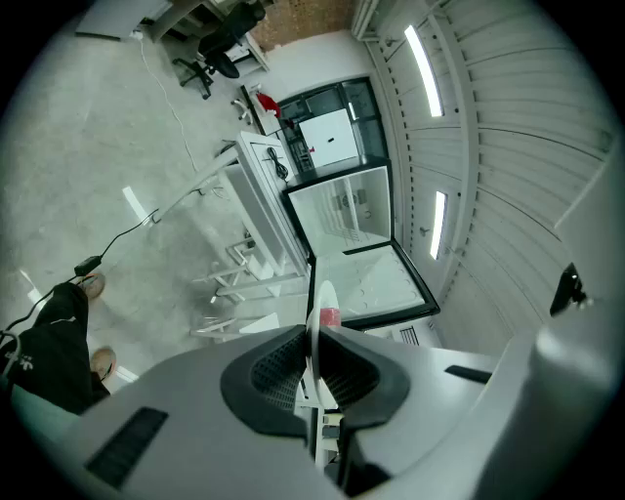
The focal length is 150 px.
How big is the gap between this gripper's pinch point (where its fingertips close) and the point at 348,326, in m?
0.404

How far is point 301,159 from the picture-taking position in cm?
310.1

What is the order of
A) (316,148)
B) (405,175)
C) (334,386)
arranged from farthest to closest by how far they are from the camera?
(405,175), (316,148), (334,386)

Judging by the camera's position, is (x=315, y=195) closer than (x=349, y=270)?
No

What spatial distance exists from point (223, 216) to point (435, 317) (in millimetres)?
4321

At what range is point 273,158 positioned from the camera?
2.117 feet

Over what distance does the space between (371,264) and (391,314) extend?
0.264 meters

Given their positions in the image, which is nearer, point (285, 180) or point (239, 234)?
point (285, 180)

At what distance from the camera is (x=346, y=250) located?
0.776 metres

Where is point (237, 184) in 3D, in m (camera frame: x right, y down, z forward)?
(-0.369, -0.328, 0.664)

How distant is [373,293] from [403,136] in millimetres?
3621

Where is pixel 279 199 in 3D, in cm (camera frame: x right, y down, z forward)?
(-14.1, -22.3, 63.8)

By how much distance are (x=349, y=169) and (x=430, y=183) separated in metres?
2.856

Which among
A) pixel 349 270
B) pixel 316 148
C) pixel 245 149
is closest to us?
pixel 245 149

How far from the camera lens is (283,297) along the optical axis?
1111 mm

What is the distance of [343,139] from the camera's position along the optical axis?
7.837ft

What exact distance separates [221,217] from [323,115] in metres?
2.577

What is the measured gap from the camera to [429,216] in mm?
2576

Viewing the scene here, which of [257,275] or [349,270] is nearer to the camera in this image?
[349,270]

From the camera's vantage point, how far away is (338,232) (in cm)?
91.5

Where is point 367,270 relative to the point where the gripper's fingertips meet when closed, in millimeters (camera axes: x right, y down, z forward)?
(239, 38, 512)

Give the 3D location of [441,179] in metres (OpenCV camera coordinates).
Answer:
(2.179, -1.173, 1.858)

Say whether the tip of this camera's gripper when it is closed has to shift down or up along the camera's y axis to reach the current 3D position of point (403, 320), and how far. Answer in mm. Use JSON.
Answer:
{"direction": "down", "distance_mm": 173}

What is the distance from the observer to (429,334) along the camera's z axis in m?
3.060

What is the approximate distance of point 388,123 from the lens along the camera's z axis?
2386mm

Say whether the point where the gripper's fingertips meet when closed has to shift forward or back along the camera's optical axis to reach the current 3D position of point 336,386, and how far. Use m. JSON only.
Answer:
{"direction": "back", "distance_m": 0.037}

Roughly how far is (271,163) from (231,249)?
3.029ft
